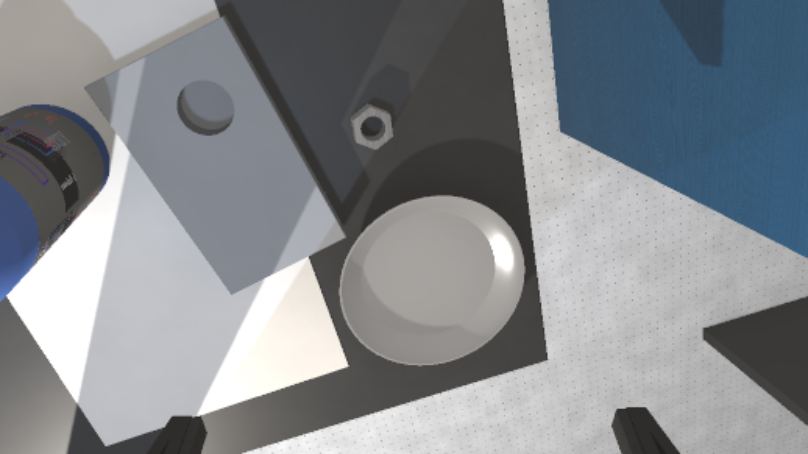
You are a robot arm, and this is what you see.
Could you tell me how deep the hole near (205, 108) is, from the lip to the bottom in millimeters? 18 mm.
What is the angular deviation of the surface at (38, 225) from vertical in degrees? 0°.
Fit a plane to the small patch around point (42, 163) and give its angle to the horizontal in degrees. 90°.
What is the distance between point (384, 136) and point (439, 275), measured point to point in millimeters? 124 mm.
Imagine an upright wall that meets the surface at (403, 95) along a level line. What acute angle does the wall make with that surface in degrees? 90°.
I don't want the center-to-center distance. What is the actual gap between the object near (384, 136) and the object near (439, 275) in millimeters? 42 mm.
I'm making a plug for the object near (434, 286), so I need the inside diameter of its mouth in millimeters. 143 mm.
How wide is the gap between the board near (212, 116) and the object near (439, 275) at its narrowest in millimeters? 8 mm.
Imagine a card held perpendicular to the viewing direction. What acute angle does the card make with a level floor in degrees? 25°.
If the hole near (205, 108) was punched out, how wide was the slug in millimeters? 34 mm.
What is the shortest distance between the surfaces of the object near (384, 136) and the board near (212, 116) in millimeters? 37 mm.
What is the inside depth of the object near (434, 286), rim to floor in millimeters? 17 mm.
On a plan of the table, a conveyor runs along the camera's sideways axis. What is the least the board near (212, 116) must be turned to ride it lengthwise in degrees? 65°.
